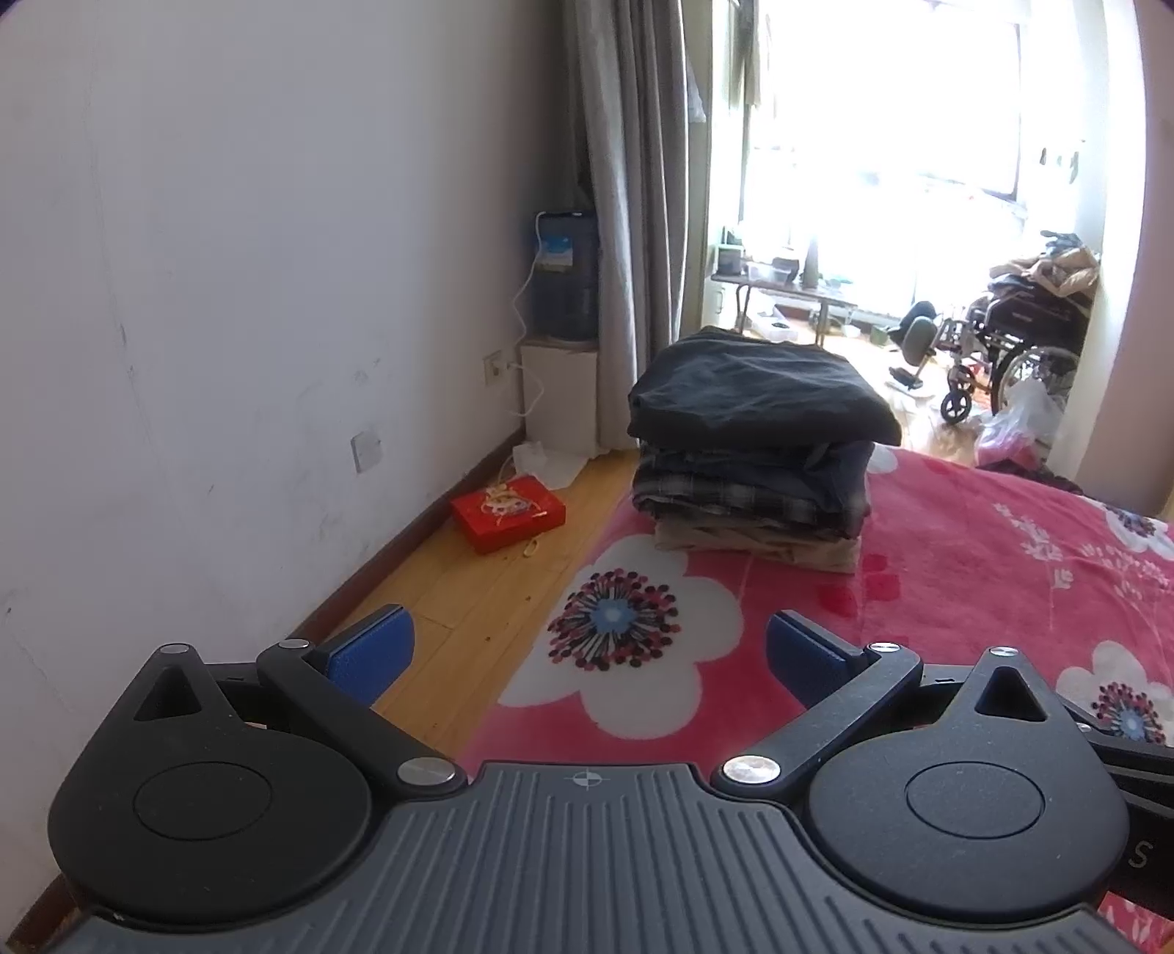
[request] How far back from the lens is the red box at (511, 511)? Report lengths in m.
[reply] 1.365 m.
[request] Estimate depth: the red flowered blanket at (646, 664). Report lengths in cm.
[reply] 45.4 cm.
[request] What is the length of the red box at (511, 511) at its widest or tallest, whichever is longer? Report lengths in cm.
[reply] 25.7 cm.
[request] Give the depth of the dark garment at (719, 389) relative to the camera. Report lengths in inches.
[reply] 21.2 in.
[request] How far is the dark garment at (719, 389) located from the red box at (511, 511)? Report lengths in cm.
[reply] 90.3 cm.
